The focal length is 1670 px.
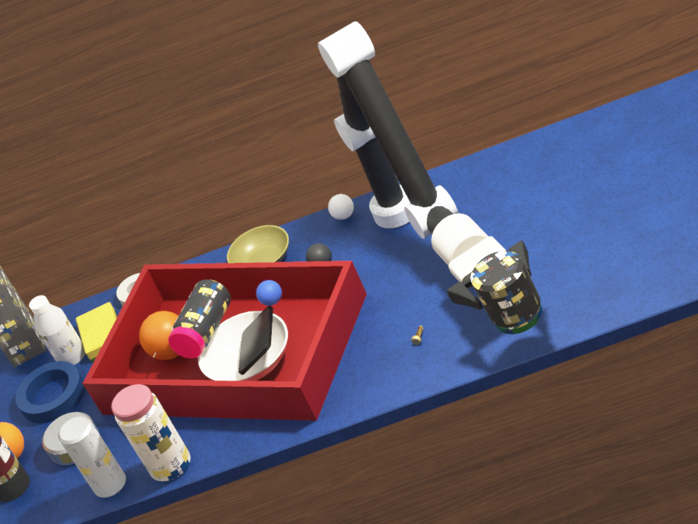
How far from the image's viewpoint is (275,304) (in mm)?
2699

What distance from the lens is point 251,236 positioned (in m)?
2.816

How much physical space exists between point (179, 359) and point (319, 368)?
293mm

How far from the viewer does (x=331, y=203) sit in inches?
109.49

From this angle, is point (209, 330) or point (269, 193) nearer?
point (209, 330)

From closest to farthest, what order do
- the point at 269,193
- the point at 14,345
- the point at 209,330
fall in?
the point at 209,330 < the point at 14,345 < the point at 269,193

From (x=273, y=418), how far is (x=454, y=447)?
938mm

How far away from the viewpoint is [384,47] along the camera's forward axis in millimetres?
4492

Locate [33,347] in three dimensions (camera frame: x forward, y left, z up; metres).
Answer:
(2.794, 0.527, -0.143)

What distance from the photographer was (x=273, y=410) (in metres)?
2.498

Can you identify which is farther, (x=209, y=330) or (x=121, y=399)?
(x=209, y=330)

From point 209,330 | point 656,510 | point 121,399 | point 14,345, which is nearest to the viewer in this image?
point 121,399

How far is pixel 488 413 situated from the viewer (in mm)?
3420

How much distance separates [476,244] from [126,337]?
616 mm

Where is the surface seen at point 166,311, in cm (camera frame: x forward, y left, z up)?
(266.2, 29.0, -7.9)

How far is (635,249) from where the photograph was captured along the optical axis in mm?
2526

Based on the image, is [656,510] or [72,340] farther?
[656,510]

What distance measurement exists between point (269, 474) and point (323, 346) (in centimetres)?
104.5

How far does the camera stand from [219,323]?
2.710m

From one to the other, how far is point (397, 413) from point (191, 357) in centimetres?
35.2

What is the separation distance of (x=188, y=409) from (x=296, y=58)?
7.141ft

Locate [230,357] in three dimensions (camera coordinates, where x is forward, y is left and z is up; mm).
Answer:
(2634, 187, -151)

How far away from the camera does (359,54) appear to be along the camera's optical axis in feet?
7.951
